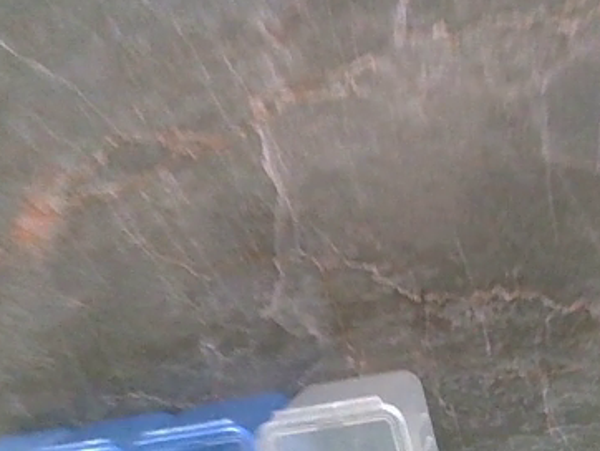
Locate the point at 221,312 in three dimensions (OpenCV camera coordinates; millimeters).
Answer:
(-17, 19, 142)

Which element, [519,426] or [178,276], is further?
[178,276]

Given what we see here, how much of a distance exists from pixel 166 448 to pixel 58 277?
2.12 inches

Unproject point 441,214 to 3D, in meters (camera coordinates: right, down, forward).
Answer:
(0.027, -0.002, 0.123)

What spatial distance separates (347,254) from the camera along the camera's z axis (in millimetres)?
130

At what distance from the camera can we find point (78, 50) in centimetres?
14.8

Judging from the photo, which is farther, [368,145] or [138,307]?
[138,307]

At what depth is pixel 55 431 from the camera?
0.153 metres

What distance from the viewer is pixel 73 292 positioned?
0.156m

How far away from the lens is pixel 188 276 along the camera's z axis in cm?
14.4

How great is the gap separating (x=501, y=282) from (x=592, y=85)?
39 mm

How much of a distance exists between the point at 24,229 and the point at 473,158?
0.106 m

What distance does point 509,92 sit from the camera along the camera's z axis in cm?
11.6

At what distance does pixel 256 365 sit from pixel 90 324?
0.043 m

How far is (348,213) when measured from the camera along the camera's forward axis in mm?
129

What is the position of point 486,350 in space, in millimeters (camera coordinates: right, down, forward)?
(36, 24, 122)

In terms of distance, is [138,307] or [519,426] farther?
[138,307]

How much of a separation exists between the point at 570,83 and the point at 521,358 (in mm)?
52

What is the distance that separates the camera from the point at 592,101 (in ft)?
0.364

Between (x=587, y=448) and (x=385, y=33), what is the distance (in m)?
0.088

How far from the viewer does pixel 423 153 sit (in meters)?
0.123
